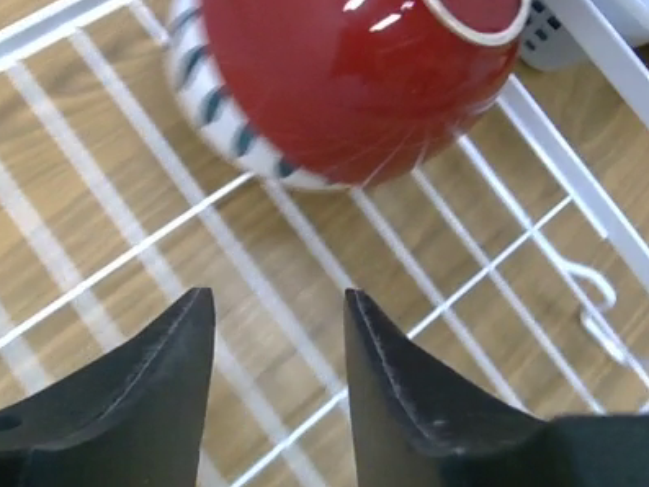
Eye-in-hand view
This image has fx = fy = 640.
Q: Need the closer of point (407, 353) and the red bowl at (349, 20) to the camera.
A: point (407, 353)
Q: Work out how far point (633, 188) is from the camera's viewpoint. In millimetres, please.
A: 333 millimetres
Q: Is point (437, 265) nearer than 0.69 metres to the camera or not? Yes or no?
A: yes
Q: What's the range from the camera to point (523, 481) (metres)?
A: 0.039 metres
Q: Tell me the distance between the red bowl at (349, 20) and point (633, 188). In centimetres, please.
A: 22.3 centimetres
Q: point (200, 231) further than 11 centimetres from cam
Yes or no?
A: yes
